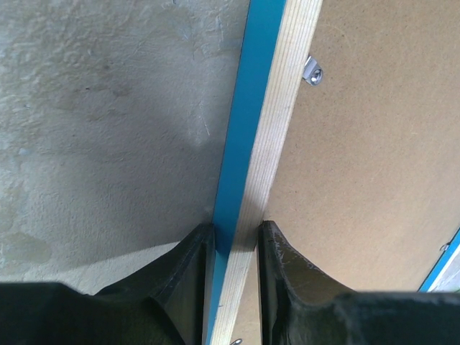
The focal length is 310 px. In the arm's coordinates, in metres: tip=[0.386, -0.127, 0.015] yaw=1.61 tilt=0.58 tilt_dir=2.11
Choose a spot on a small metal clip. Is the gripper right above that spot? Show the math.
Small metal clip: at (312, 72)
Where the gripper would land: (236, 227)
Gap right in the image ~ 0.035 m
Gap up in the image ~ 0.070 m
Image right, in the arm's axes = (cos(yaw), sin(yaw)) = (cos(1.61), sin(1.61)) = (-0.039, 0.999)
Image up, in the arm's axes = (-sin(yaw), cos(yaw)) = (-0.999, -0.039)
Move = gap right * image right + gap up * image up = 0.035 * (-0.039, 0.999) + 0.070 * (-0.999, -0.039) = (-0.071, 0.032) m
Goal = tip + move = (0.386, -0.127) + (-0.071, 0.032) = (0.315, -0.095) m
Length of the move = sqrt((-0.071)**2 + 0.032**2) = 0.078 m
Lined up (within 0.02 m)? 0.078 >= 0.02, so no
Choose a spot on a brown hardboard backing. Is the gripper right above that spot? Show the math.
Brown hardboard backing: at (410, 122)
Where the gripper would land: (236, 227)
Gap right in the image ~ 0.117 m
Gap up in the image ~ 0.030 m
Image right, in the arm's axes = (cos(yaw), sin(yaw)) = (cos(1.61), sin(1.61)) = (-0.039, 0.999)
Image up, in the arm's axes = (-sin(yaw), cos(yaw)) = (-0.999, -0.039)
Move = gap right * image right + gap up * image up = 0.117 * (-0.039, 0.999) + 0.030 * (-0.999, -0.039) = (-0.035, 0.116) m
Goal = tip + move = (0.386, -0.127) + (-0.035, 0.116) = (0.351, -0.011) m
Length of the move = sqrt((-0.035)**2 + 0.116**2) = 0.121 m
Lined up (within 0.02 m)? 0.121 >= 0.02, so no
